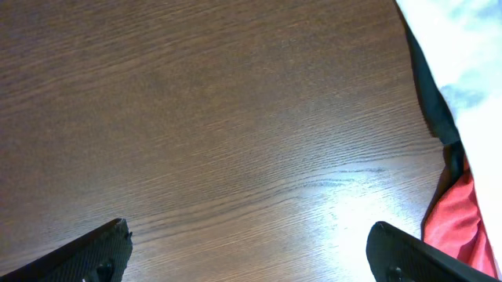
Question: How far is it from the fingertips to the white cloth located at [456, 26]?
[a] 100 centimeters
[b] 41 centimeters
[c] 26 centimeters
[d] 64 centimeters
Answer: c

